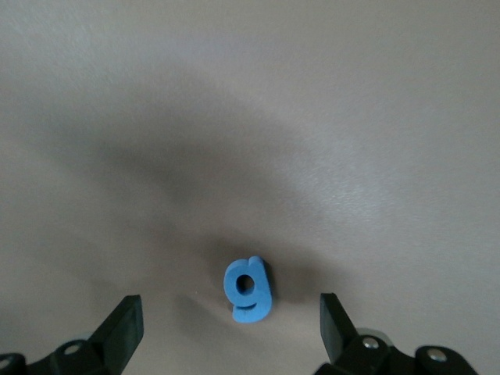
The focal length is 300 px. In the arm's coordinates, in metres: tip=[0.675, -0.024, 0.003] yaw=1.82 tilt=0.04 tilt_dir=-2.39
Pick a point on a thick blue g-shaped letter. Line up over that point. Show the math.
Thick blue g-shaped letter: at (252, 301)
Going straight down, the gripper lands at: (231, 298)
Error right in the image ≈ 0.012 m
Error up in the image ≈ -0.001 m
Image right, in the arm's axes = (cos(yaw), sin(yaw)) = (cos(1.82), sin(1.82)) = (-0.247, 0.969)
Image up, in the arm's axes = (-sin(yaw), cos(yaw)) = (-0.969, -0.247)
Move = error right × image right + error up × image up = 0.012 × (-0.247, 0.969) + (-0.001) × (-0.969, -0.247) = (-0.002, 0.012) m
Goal = tip + move = (0.675, -0.024) + (-0.002, 0.012) = (0.673, -0.012) m
Distance to move = √((-0.002)² + 0.012²) = 0.012 m
Lined up before moving (within 0.02 m)? 0.012 < 0.02, so yes
